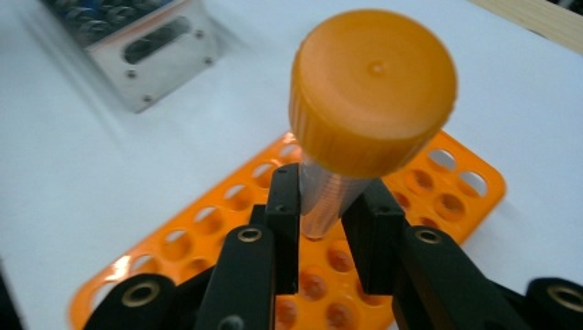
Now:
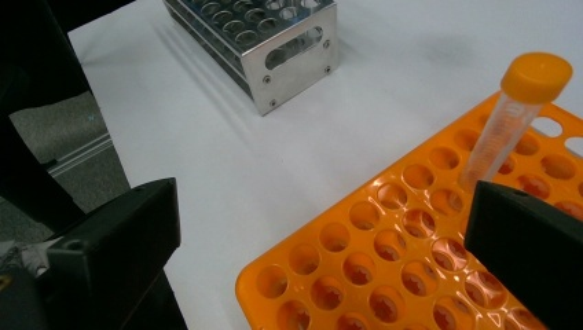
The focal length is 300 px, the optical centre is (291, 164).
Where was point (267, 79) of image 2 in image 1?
[130, 74]
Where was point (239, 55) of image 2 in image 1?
[86, 49]
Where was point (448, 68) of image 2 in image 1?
hidden
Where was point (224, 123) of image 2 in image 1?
[94, 121]
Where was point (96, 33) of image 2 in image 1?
out of view
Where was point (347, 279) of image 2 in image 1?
hidden
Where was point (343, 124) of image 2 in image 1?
[219, 119]
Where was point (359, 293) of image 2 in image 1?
hidden
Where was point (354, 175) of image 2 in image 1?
[226, 172]
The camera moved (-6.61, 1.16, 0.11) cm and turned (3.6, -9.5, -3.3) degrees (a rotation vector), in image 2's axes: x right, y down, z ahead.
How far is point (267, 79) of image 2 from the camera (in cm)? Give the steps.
In image 1: (130, 74)
Lens distortion: small
With the camera's turn undone = (130, 74) rotated by (-3.6, 9.5, 3.3) degrees = (196, 93)
Shift in x = 196 - 267 = -71 px
Pixels from centre = 196 - 291 = -95 px
Depth = (focal length × move right - pixels from centre × move ahead) / shift = (300 × (-6.61) - (-95) × 0.11) / (-71) = (-1983 - (-10.45)) / (-71) = -1972.55 / (-71) = 27.8 cm
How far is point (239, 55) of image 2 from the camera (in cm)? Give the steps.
In image 1: (86, 49)
Lens distortion: small
With the camera's turn undone = (86, 49) rotated by (-3.6, 9.5, 3.3) degrees = (161, 70)
Shift in x = 161 - 239 = -78 px
Pixels from centre = 161 - 291 = -130 px
Depth = (focal length × move right - pixels from centre × move ahead) / shift = (300 × (-6.61) - (-130) × 0.11) / (-78) = (-1983 - (-14.3)) / (-78) = -1968.7 / (-78) = 25.2 cm
